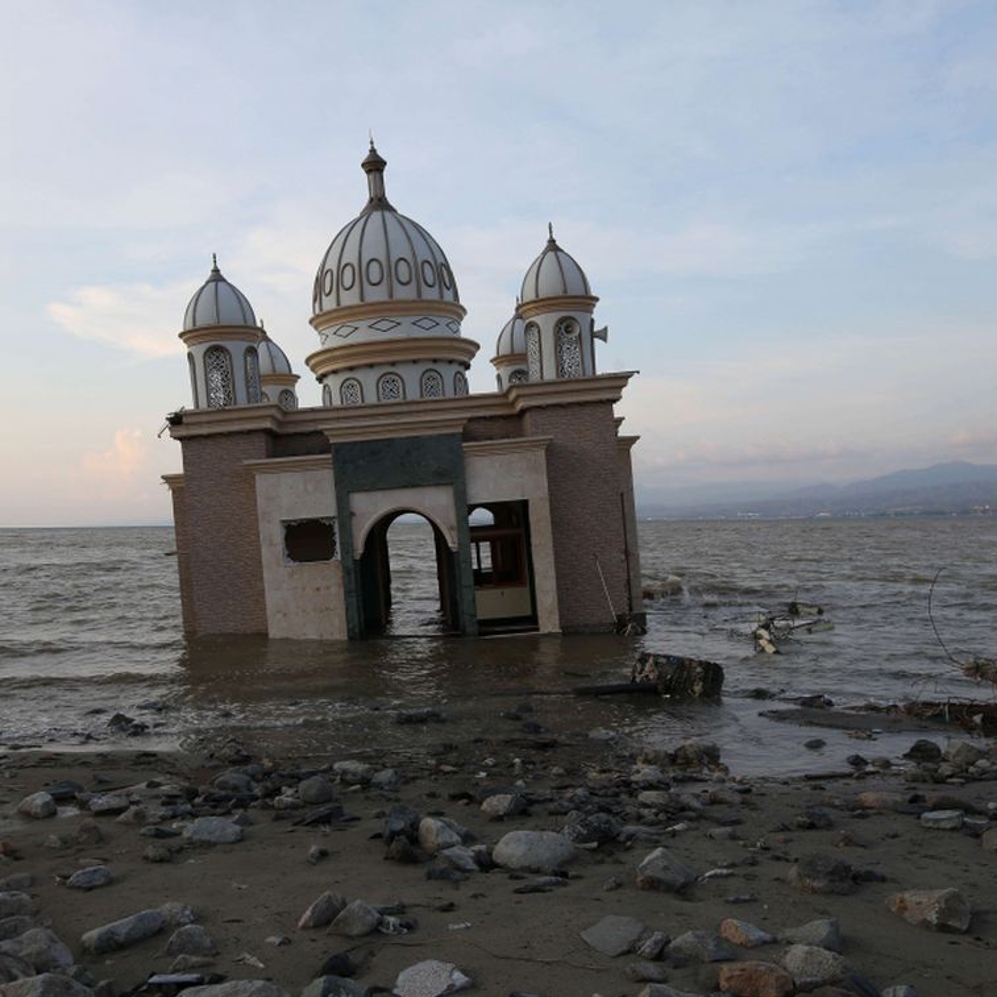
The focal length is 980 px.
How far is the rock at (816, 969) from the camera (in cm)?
443.0
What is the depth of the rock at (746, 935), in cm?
486.1
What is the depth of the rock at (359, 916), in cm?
518.4
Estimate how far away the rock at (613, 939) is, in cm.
500.4
